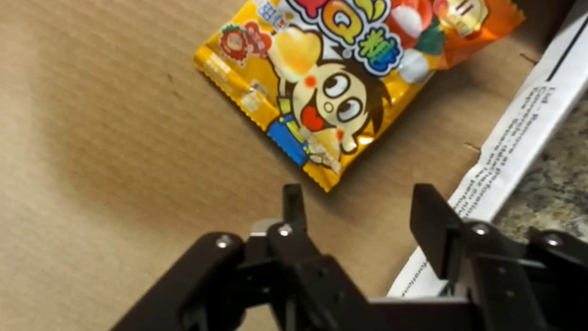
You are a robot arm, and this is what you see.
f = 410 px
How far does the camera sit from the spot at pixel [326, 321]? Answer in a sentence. It's 0.081 m away.
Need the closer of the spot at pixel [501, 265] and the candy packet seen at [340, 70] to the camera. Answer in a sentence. That would be the spot at pixel [501, 265].
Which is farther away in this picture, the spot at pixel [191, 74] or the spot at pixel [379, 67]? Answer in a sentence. The spot at pixel [191, 74] is further.
